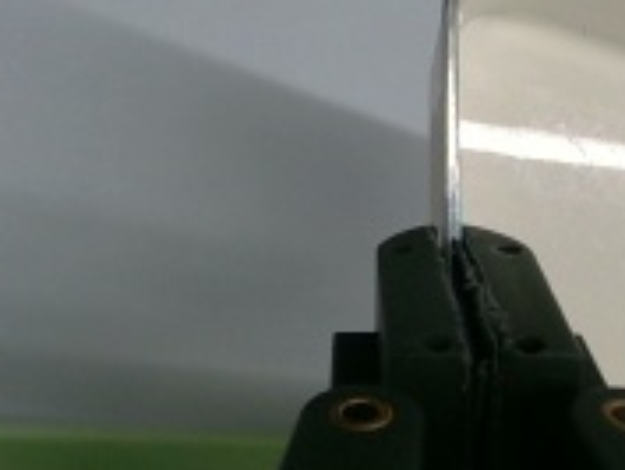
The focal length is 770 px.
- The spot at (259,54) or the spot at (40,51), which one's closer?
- The spot at (40,51).
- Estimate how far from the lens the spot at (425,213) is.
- Approximately 27.3cm.
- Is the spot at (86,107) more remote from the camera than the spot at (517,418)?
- Yep.
